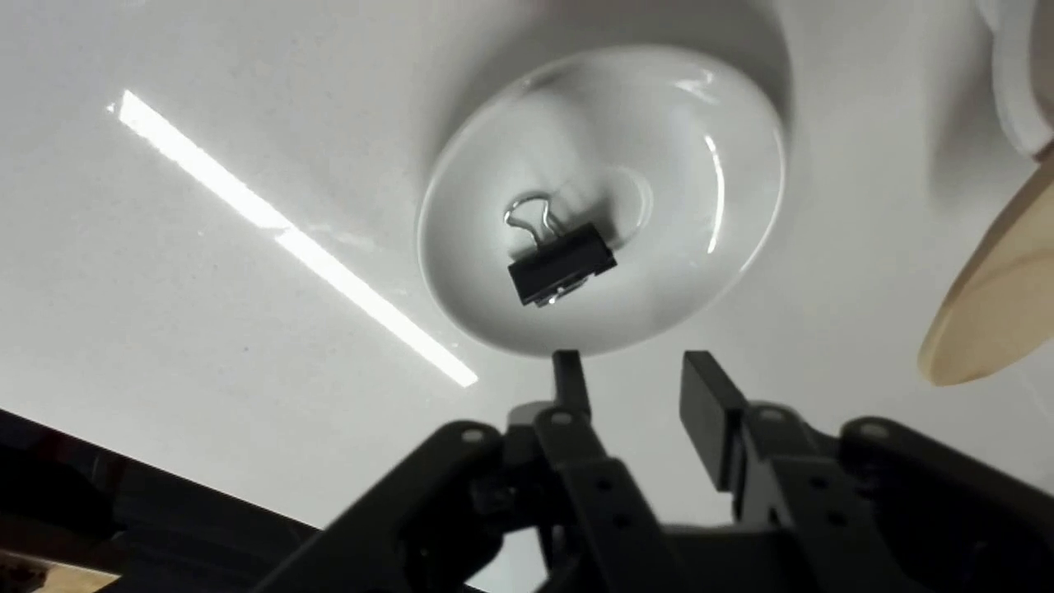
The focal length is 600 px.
Judging by eye, the plate is 7.8 inches from the camera.
A straight line from the clip at (564,265) to the plate at (683,189) would be 1.8 inches long.
Seen from the camera, the clip lies at a depth of 7.7 inches.
The real width of the plate is roughly 4.5 inches.
